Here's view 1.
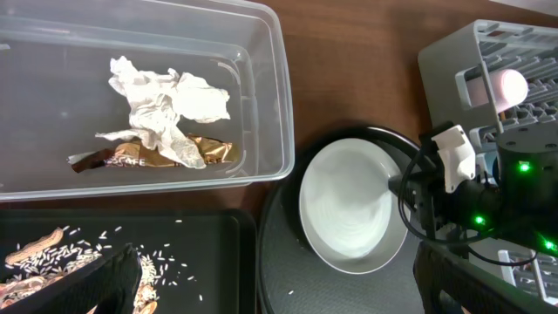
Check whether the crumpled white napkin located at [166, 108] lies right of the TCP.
Nope
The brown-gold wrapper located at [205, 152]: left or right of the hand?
left
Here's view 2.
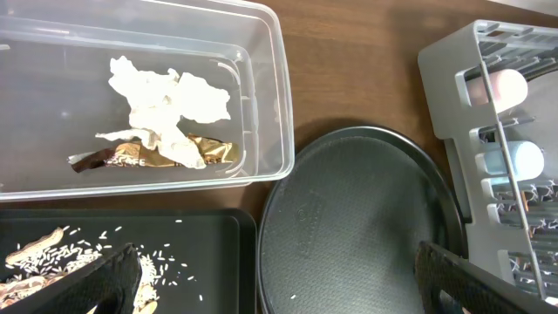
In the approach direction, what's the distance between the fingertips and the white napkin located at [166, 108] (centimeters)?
23.4
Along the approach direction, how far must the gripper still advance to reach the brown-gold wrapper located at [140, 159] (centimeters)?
19.3
